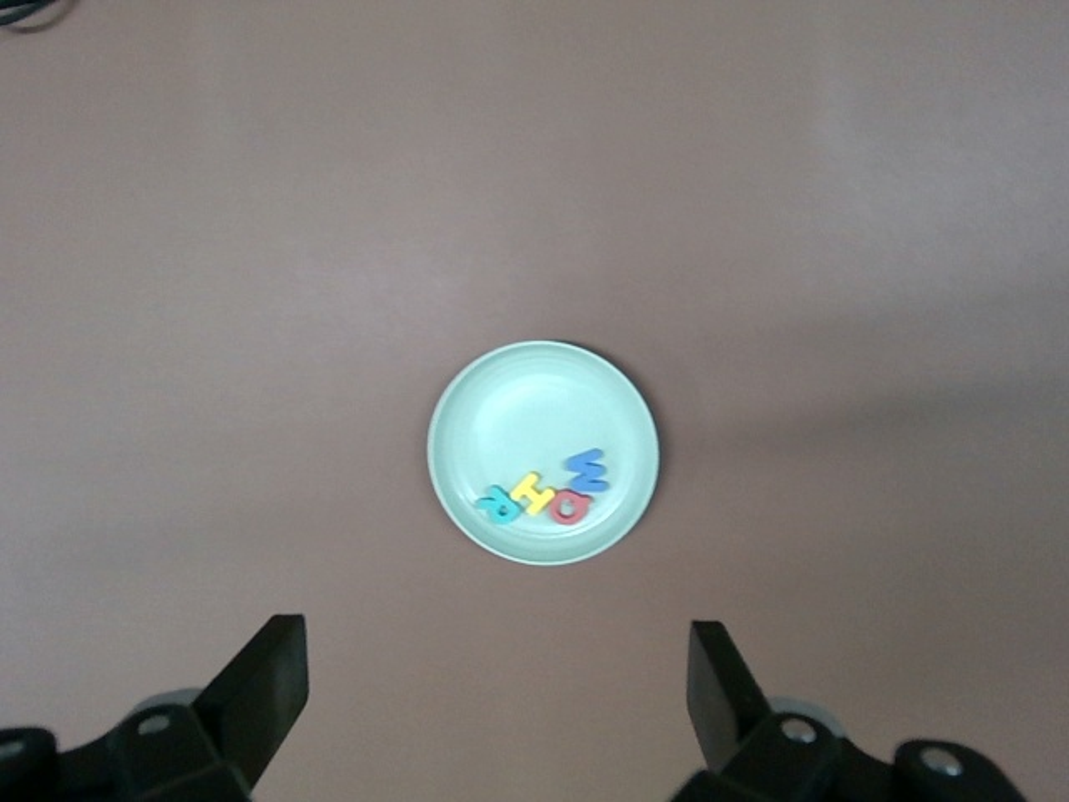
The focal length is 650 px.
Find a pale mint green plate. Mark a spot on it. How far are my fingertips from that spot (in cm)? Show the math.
Where the fingertips would meet: at (499, 653), depth ≈ 16.4 cm
Pale mint green plate: at (531, 405), depth ≈ 57.8 cm
Ahead = object depth - fingertip depth = 57.8 - 16.4 = 41.4 cm
Right of the fingertips ≈ 0.3 cm
Down from the fingertips ≈ -6.5 cm
Distance = sqrt(ahead^2 + right^2 + down^2) = sqrt(41.4^2 + 0.3^2 + (-6.5)^2) = 41.9 cm
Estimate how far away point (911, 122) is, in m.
0.515
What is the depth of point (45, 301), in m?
0.615
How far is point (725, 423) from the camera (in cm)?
56.6
